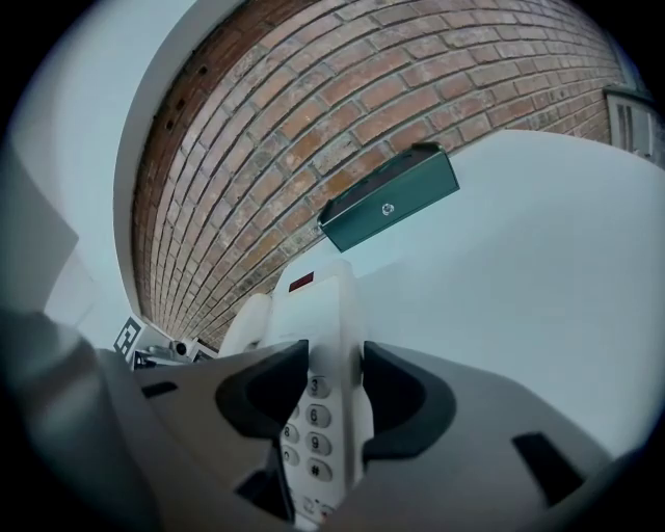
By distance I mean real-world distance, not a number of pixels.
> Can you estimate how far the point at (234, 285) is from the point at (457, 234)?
~75.7 centimetres
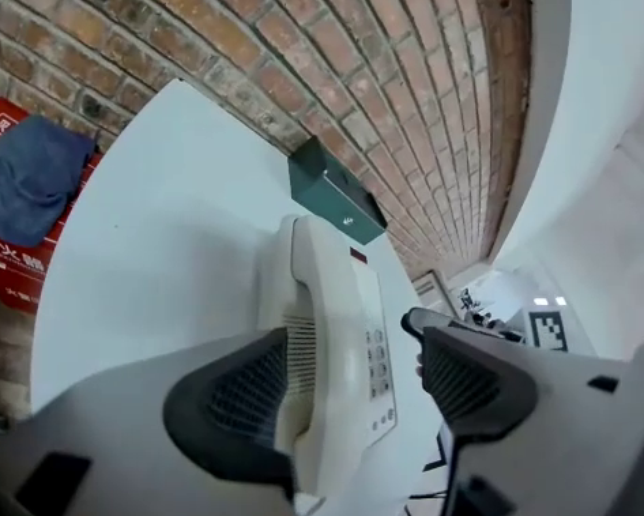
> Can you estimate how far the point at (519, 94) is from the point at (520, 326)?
~72.2 centimetres
